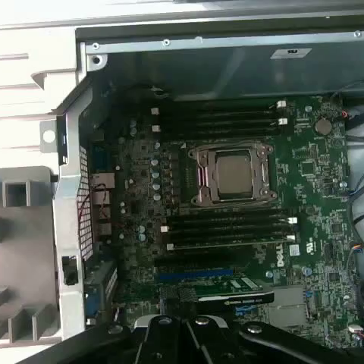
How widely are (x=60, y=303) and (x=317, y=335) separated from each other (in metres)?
0.32

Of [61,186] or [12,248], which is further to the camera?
[12,248]

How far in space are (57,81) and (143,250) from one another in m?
0.21

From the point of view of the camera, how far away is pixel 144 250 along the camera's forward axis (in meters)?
0.35

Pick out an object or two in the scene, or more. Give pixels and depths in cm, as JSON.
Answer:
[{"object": "case", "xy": [68, 226], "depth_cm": 19.7}]

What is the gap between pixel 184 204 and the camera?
357 mm

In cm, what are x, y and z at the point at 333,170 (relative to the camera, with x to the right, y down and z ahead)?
(18.3, -1.3, 37.8)

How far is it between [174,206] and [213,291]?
10.7 centimetres

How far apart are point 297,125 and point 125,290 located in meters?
0.28

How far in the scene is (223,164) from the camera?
35.9cm

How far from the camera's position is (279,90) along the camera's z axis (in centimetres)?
35.6

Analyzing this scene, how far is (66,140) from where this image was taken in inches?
8.55

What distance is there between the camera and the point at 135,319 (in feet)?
1.13

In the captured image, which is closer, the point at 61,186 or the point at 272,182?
the point at 61,186

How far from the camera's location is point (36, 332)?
310 mm

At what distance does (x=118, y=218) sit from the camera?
0.34 m

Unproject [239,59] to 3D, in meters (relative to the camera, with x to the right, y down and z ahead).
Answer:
(0.049, -0.106, 0.263)

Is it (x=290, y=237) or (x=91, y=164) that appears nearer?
(x=91, y=164)
